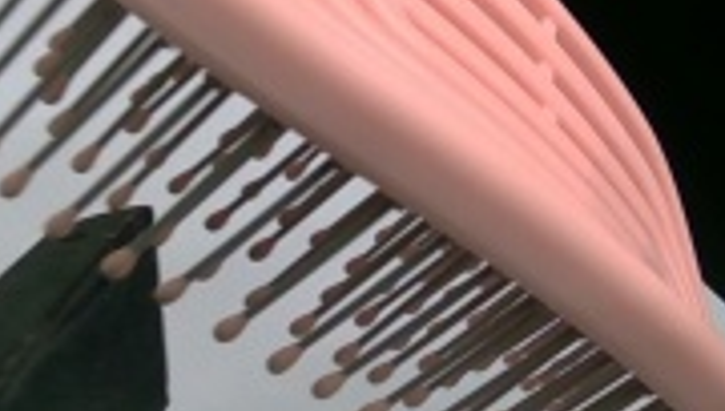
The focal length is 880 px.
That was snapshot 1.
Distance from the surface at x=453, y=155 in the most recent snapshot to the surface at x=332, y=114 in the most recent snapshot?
0.9 cm

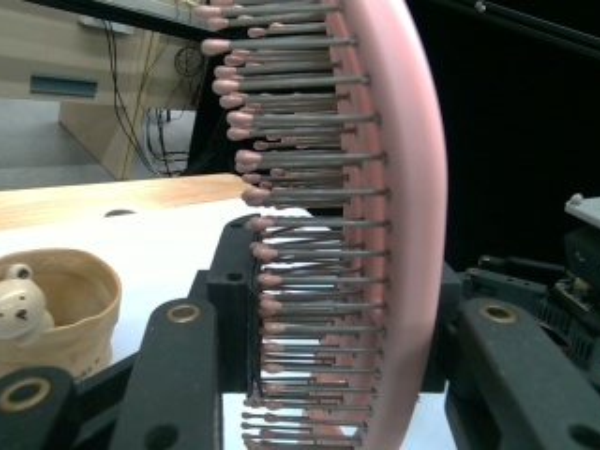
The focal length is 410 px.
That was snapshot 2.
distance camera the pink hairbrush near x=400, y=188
6.8 cm

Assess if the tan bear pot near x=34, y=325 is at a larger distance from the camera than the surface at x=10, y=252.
No

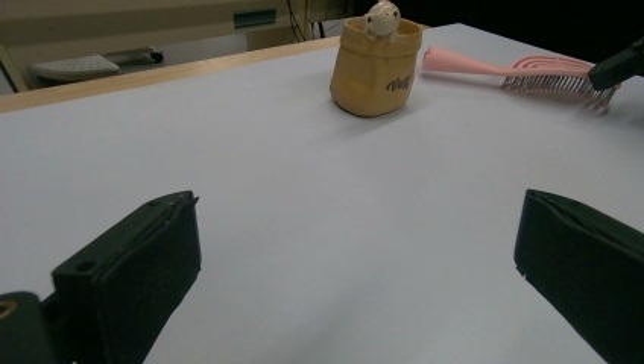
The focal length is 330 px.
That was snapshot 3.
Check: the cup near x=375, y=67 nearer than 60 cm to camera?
Yes

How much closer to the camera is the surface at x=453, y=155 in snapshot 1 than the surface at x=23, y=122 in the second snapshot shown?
168.0 cm

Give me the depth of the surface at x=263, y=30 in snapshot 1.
6.0 cm

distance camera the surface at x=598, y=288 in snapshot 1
7.0 cm

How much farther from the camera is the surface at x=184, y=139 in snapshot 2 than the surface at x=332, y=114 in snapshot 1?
194.7 cm

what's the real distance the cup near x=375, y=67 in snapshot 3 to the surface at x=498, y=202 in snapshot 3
15.3 cm

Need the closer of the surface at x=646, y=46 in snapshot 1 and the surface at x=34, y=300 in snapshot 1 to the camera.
The surface at x=34, y=300 in snapshot 1

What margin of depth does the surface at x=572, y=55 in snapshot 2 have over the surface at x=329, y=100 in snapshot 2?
86.5 cm

